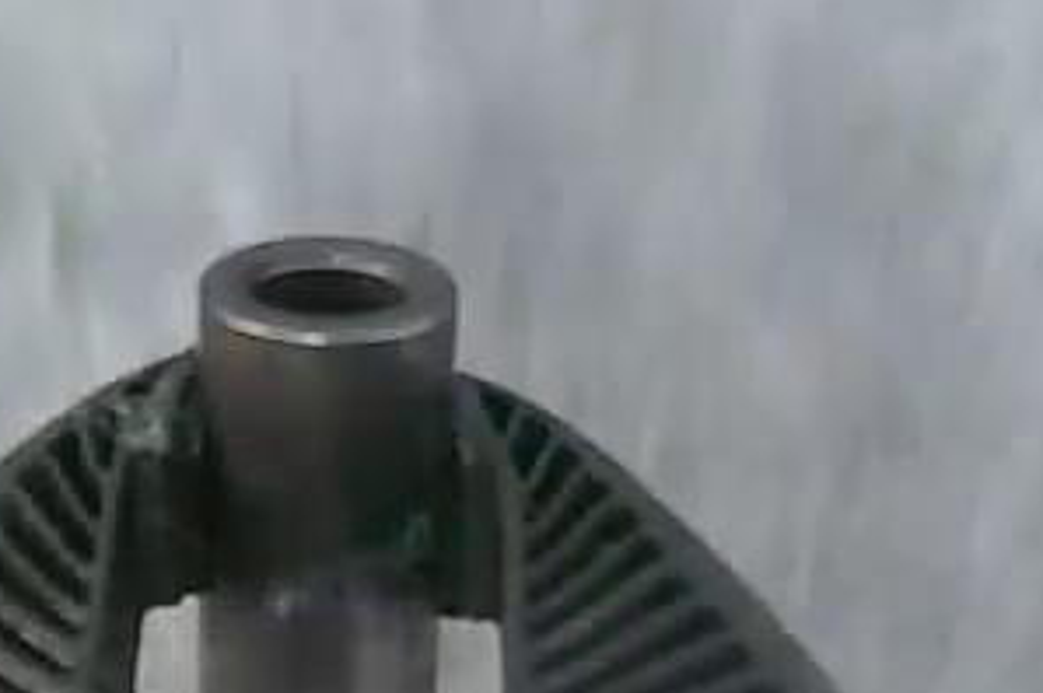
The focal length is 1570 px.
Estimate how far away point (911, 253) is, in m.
0.174
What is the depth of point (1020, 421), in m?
0.170
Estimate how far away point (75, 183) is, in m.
0.174
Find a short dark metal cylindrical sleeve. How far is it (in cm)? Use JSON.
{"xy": [330, 334], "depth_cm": 10.9}
